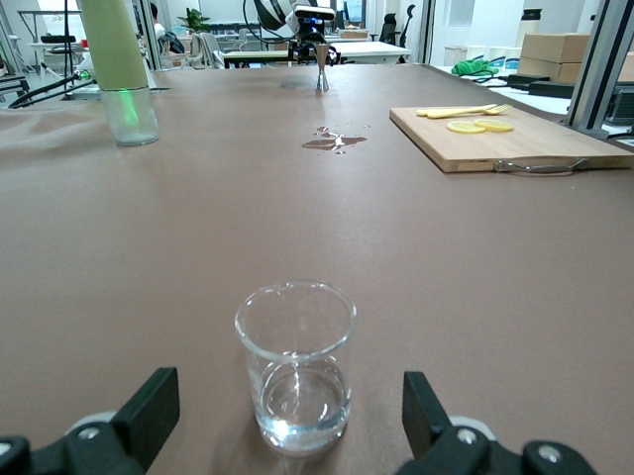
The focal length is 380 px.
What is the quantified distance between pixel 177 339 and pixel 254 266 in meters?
0.08

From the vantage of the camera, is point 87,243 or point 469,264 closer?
point 469,264

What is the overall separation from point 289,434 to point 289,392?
0.090ft

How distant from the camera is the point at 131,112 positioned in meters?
0.59

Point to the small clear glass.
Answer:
[295, 367]

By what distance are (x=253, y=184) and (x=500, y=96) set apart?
2.545 feet

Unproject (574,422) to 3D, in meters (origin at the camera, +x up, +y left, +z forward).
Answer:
(-0.084, -0.116, 0.174)

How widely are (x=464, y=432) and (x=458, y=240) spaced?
9.23 inches

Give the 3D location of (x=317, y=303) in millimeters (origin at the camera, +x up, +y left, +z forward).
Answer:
(-41, 1, 245)

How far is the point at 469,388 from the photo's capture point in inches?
7.52

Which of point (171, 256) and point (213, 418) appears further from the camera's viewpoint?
point (171, 256)

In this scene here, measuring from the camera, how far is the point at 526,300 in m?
0.25

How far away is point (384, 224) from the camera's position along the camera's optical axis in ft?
1.15

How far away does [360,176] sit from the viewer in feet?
1.51

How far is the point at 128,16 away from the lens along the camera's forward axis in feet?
1.80

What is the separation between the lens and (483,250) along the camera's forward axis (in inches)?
12.03

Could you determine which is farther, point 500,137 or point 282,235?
point 500,137

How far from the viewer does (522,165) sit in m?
0.46
